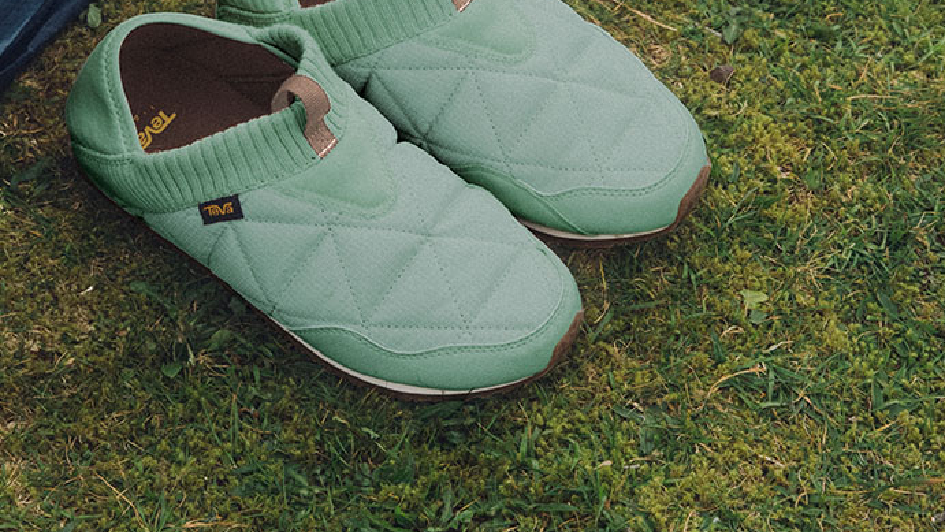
Input: Along the viewing direction, how far away is the ribbed knit collar seen at x=224, y=148?
Output: 72.8 centimeters.
Input: Please determine how far apart the ribbed knit collar seen at x=224, y=148 and the mint green upper seen at x=338, y=227 are.
Output: 6.3 centimeters.
Input: How much is the distance from the surface at x=602, y=389 to the surface at x=12, y=224?
Output: 30.1 centimeters.
